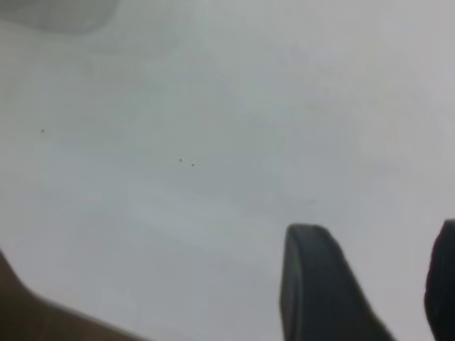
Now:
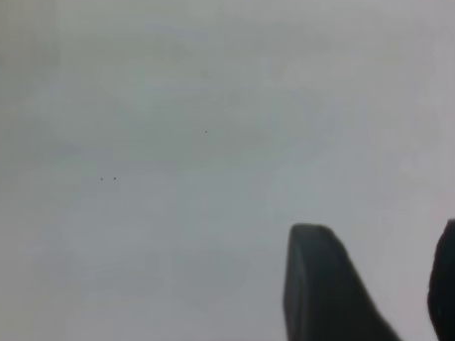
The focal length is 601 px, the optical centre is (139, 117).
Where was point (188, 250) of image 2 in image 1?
[237, 261]
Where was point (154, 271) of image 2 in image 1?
[197, 265]
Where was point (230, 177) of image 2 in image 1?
[301, 213]
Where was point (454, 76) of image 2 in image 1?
out of view
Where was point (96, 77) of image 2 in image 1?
[213, 68]
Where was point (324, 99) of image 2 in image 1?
[419, 181]
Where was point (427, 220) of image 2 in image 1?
out of view
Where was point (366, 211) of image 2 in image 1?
[418, 302]
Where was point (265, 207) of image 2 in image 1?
hidden
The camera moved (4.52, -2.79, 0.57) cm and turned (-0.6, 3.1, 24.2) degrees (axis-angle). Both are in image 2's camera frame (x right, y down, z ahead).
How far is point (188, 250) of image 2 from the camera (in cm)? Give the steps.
Match in image 1: (237, 261)
Lens distortion: small
Without the rotation = (237, 261) rotated by (0.6, -3.1, -24.2) degrees = (253, 208)
Parallax in x = 253 - 188 = 65 px
Pixels from centre = 253 - 139 = 114 px
Depth = (focal length * move right - pixels from centre * move ahead) / parallax = (601 * 4.52 - 114 * 0.57) / 65 = (2716.52 - 64.98) / 65 = 2651.54 / 65 = 40.8 cm
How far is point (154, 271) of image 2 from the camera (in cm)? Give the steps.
Match in image 1: (197, 265)
Lens distortion: small
Without the rotation = (197, 265) rotated by (0.6, -3.1, -24.2) degrees = (219, 228)
Parallax in x = 219 - 154 = 65 px
Pixels from centre = 219 - 139 = 80 px
Depth = (focal length * move right - pixels from centre * move ahead) / parallax = (601 * 4.52 - 80 * 0.57) / 65 = (2716.52 - 45.6) / 65 = 2670.92 / 65 = 41.1 cm
